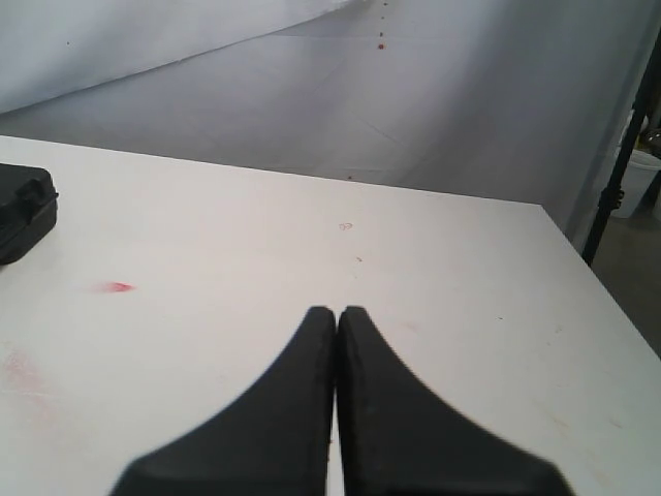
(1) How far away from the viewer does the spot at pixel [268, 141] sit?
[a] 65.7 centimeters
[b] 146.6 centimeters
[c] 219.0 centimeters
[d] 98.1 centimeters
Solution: d
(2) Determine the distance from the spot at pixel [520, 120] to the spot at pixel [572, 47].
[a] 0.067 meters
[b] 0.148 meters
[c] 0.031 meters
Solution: b
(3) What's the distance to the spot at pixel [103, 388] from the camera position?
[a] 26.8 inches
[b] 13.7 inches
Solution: b
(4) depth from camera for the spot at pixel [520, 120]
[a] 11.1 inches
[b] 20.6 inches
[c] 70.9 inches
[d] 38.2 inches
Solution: d
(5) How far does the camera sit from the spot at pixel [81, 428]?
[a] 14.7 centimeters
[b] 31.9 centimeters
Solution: b
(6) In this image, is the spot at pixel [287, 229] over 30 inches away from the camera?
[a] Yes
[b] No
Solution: b
